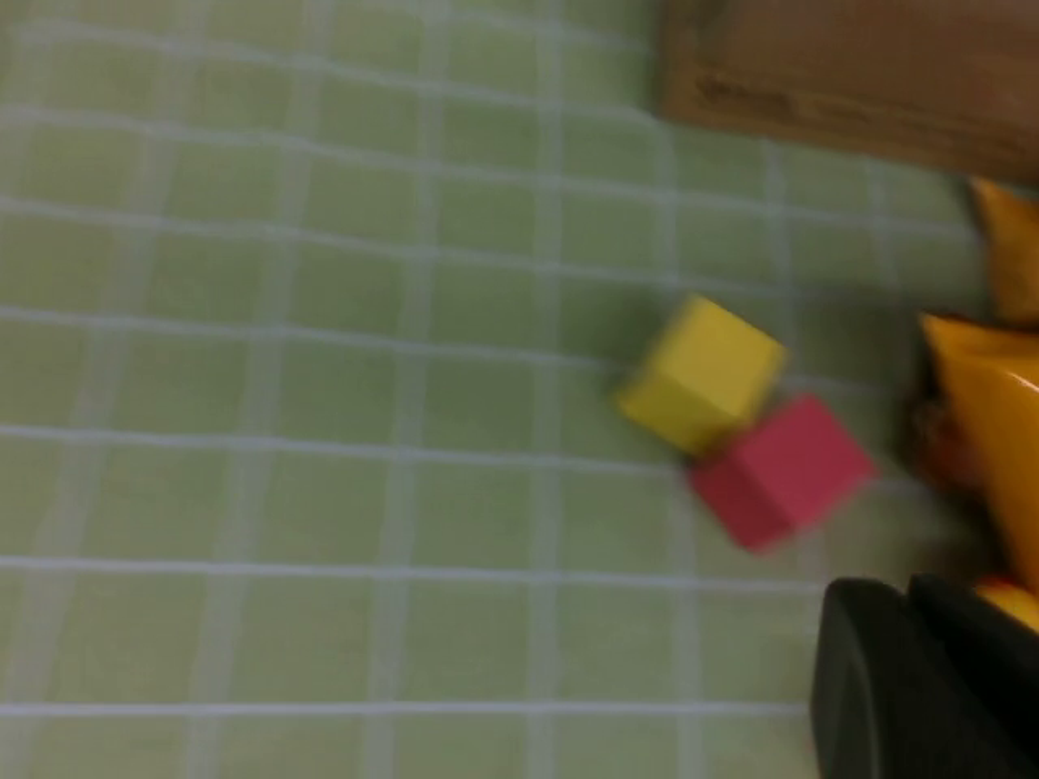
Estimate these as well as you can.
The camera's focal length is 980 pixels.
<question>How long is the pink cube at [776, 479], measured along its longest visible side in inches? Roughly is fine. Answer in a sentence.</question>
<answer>At full length, the pink cube at [776, 479] measures close to 2 inches.</answer>
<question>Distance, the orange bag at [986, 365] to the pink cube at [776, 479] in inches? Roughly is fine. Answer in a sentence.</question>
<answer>The Euclidean distance from the orange bag at [986, 365] to the pink cube at [776, 479] measures 3 inches.</answer>
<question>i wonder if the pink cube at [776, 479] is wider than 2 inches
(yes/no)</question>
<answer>No</answer>
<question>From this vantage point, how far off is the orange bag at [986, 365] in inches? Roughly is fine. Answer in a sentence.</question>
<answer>The orange bag at [986, 365] lies at roughly 12 inches from the camera.</answer>
